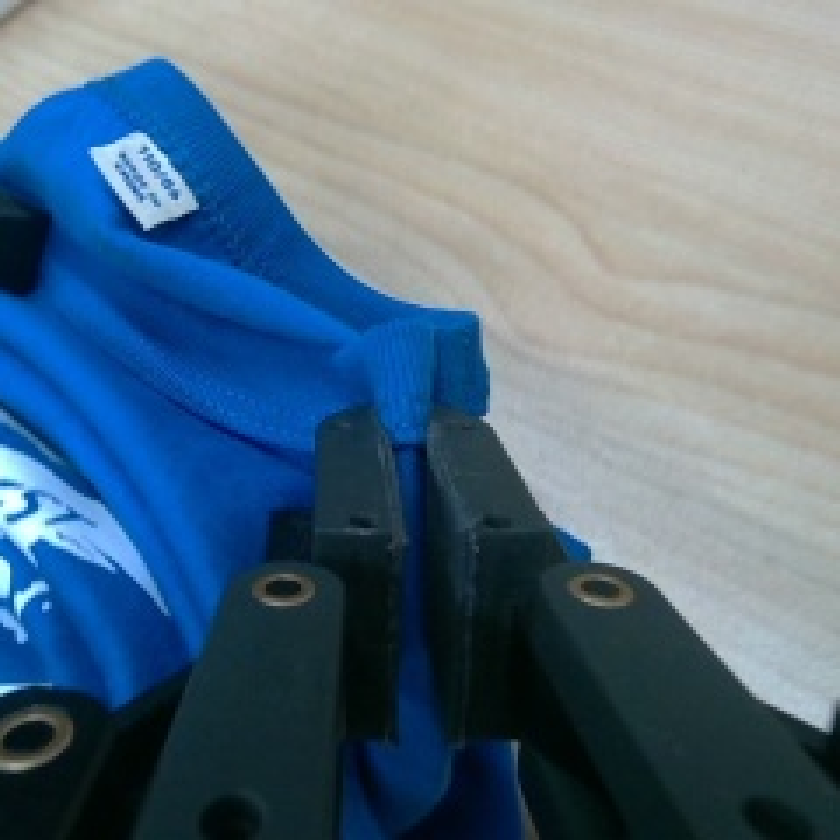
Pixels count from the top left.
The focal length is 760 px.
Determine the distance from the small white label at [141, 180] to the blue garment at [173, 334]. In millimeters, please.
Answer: 26 millimeters
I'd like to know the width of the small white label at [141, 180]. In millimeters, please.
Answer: 10 millimeters
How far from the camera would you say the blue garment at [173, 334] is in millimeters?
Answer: 125 millimeters
